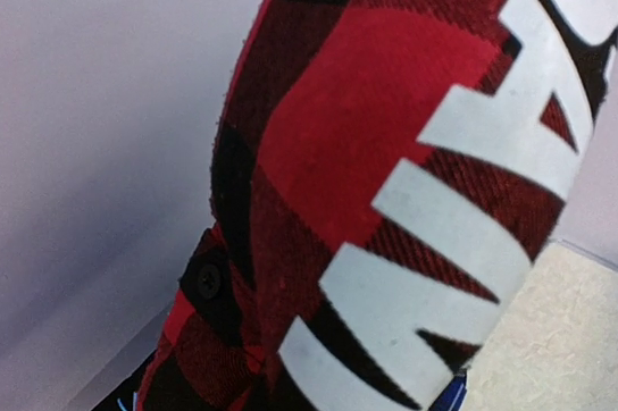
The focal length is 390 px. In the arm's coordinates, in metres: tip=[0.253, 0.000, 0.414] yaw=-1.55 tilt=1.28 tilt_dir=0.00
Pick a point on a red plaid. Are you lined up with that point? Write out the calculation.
Red plaid: at (383, 59)
Where the gripper would land if it went straight down: (320, 351)
Offset right in the picture: about 0.005 m
Offset up in the picture: about 0.012 m
Picture right, in the arm's axes = (cos(yaw), sin(yaw)) = (cos(-1.55), sin(-1.55)) = (0.021, -1.000)
Picture up, in the arm's axes = (-sin(yaw), cos(yaw)) = (1.000, 0.021)
Move = offset right * picture right + offset up * picture up = 0.005 * (0.021, -1.000) + 0.012 * (1.000, 0.021) = (0.012, -0.005) m
Target = tip + move = (0.253, 0.000) + (0.012, -0.005) = (0.265, -0.005) m
Length of the move = sqrt(0.012^2 + (-0.005)^2) = 0.013 m
Lined up (within 0.02 m)? 0.013 < 0.02, so yes
